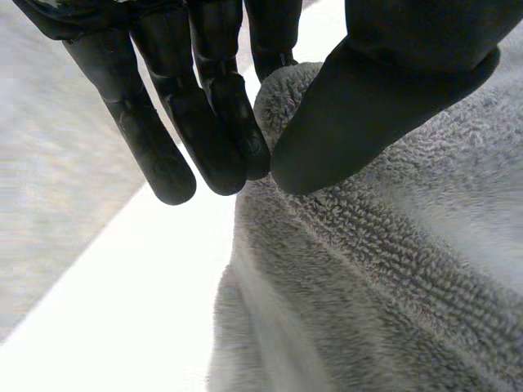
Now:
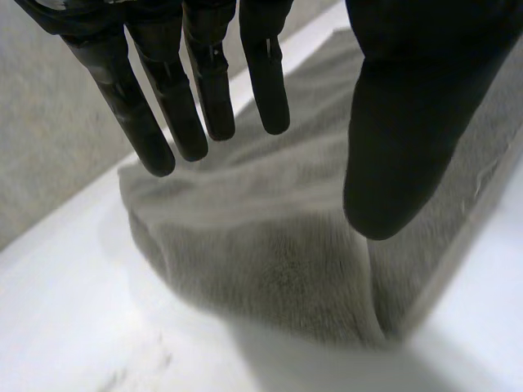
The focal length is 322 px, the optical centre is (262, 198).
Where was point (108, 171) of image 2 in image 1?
[63, 276]
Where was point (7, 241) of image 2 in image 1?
out of view
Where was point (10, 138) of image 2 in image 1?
out of view
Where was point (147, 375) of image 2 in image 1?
out of view
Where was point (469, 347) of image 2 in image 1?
out of view
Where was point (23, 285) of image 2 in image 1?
out of view
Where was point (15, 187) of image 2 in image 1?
out of view
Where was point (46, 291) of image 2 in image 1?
out of view
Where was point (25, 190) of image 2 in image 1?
out of view
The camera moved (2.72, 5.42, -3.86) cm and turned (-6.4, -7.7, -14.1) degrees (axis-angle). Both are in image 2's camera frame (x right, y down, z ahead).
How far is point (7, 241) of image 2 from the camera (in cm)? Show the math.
Same point in image 1: out of view, so can't triangulate
Depth by eye ≈ 66.8 cm
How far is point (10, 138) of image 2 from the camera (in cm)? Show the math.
Same point in image 1: out of view, so can't triangulate
Depth by eye ≈ 61.6 cm
